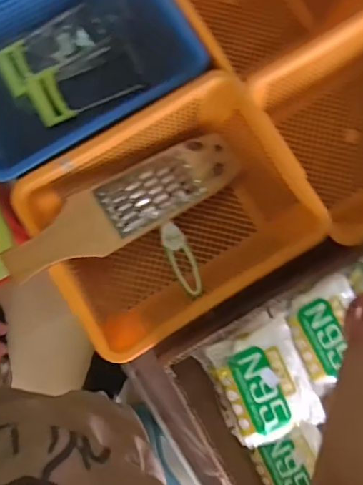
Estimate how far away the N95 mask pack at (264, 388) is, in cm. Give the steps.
Edges: (240, 334), (280, 438)
Actual size ~ 14.5 cm
Size in pixels = sqrt((280 - 240)**2 + (438 - 334)**2) = 111 px
Focal length ~ 470 px
Depth = focal length * actual size / size in pixels = 470 * 14.5 / 111 = 61.4 cm
